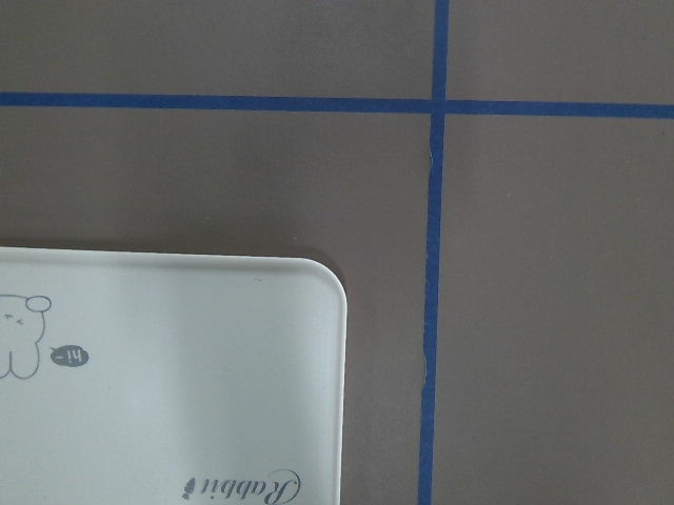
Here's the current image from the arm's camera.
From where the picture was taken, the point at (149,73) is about 0.35 meters away.
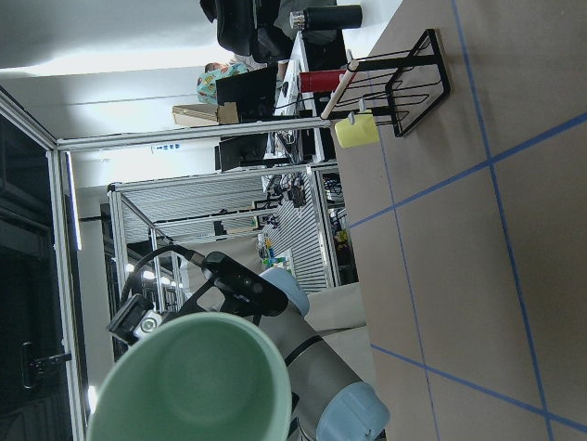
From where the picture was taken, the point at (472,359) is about 0.83 meters away.
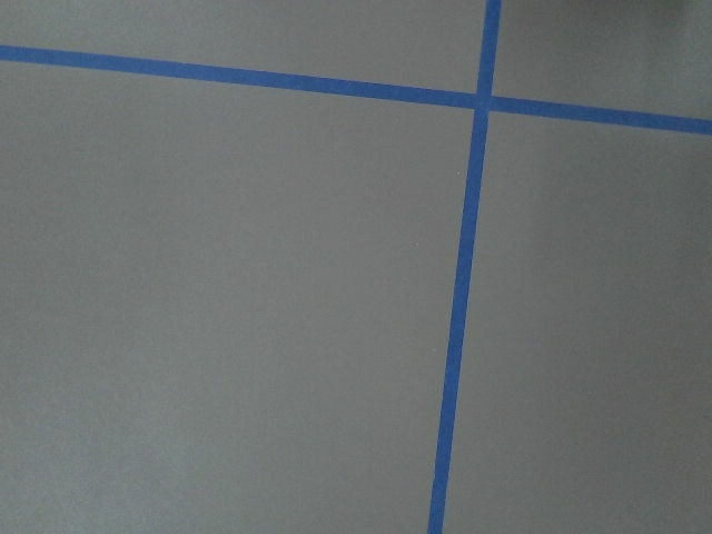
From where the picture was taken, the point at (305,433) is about 0.36 meters away.
